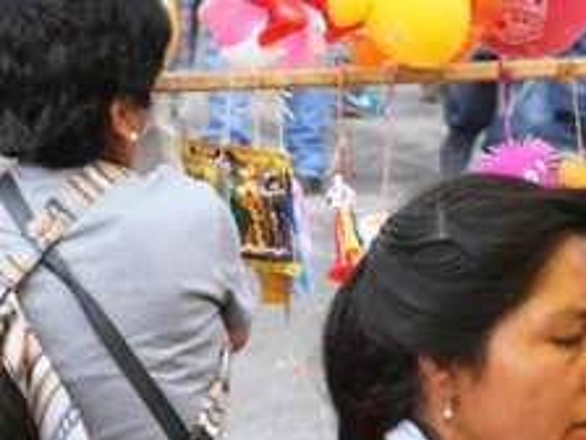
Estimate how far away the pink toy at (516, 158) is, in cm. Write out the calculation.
Edge pixels: (474, 162), (557, 179)
Actual size ≈ 11.8 cm
Apparent size = √((557 - 474)² + (179 - 162)²) = 85 px
Focal length ≈ 4200 px
Distance from the camera = focal length × actual size / apparent size = 4200 × 11.8 / 85 = 583.1 cm
